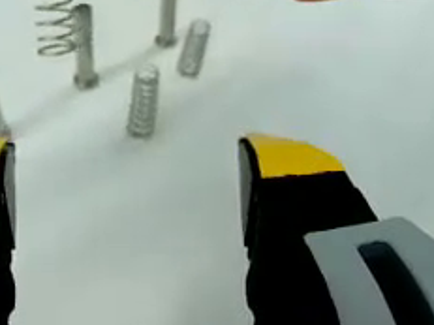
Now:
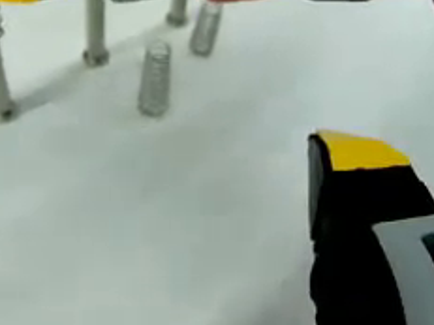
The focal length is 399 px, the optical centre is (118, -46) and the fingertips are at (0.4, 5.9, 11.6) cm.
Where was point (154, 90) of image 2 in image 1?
[142, 111]
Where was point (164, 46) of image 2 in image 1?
[152, 68]
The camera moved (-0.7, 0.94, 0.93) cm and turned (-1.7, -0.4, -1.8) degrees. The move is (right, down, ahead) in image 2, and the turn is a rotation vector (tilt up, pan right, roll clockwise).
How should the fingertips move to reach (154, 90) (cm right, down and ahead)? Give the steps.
Match in image 1: (142, 111)
Lens distortion: large, but it mostly cancels out here
With the camera's turn undone = (142, 111) rotated by (1.7, 0.4, 1.8) degrees = (140, 98)
Shift in x = 140 - 154 = -14 px
Pixels from centre = 140 - 118 = 22 px
Depth = (focal length × move right - pixels from centre × move ahead) / shift = (399 × (-0.7) - 22 × 0.93) / (-14) = (-279.3 - 20.46) / (-14) = -299.76 / (-14) = 21.4 cm
Right of the camera ≈ 2.0 cm
Down from the camera ≈ 7.6 cm
From the fingertips = (right, down, depth) - fingertips = (2.0, 7.6, 21.4) - (0.4, 5.9, 11.6) = (1.6, 1.7, 9.8) cm
Between the fingers? no
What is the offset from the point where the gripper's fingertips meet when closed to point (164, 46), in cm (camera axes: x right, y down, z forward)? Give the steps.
Match in image 1: (152, 68)
Lens distortion: small
With the camera's turn undone = (152, 68) rotated by (1.7, 0.4, 1.8) degrees = (151, 56)
Shift in x = 151 - 164 = -13 px
Pixels from centre = 151 - 118 = 33 px
Depth = (focal length × move right - pixels from centre × move ahead) / shift = (399 × (-0.7) - 33 × 0.93) / (-13) = (-279.3 - 30.69) / (-13) = -309.99 / (-13) = 23.8 cm
Right of the camera = (x - centre x) × depth / focal length = (164 - 118) × 23.8 / 399 = 2.7 cm
Down from the camera = (y - centre y) × depth / focal length = (46 - (-46)) × 23.8 / 399 = 5.5 cm
From the fingertips = (right, down, depth) - fingertips = (2.7, 5.5, 23.8) - (0.4, 5.9, 11.6) = (2.3, -0.4, 12.2) cm
Between the fingers? no
